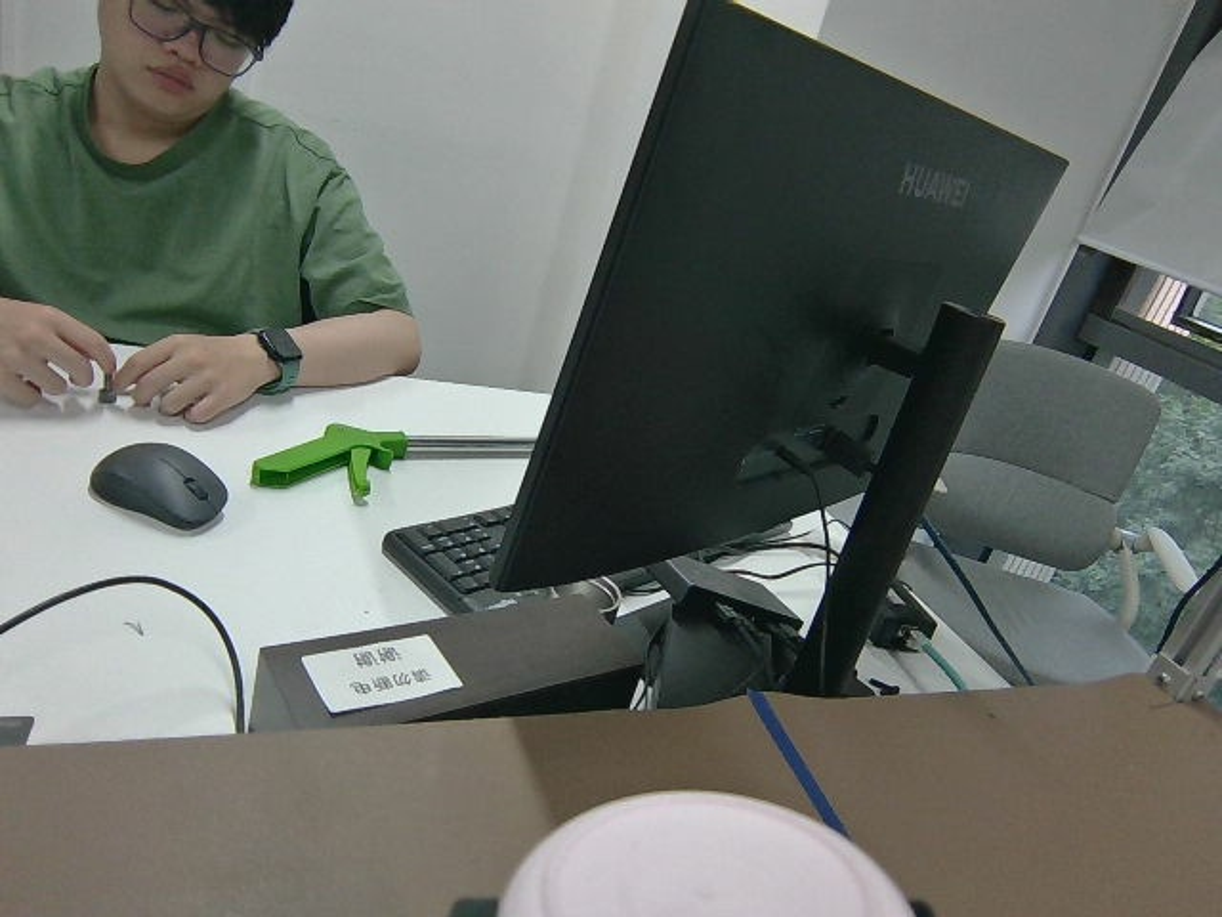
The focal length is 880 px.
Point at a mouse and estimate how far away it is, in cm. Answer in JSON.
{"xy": [159, 482], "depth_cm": 68.7}
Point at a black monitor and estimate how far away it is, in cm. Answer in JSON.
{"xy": [812, 201], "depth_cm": 47.9}
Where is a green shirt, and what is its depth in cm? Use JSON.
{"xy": [235, 234], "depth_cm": 103.5}
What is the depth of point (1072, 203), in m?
2.099
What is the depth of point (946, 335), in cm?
55.7
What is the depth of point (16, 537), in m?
0.625
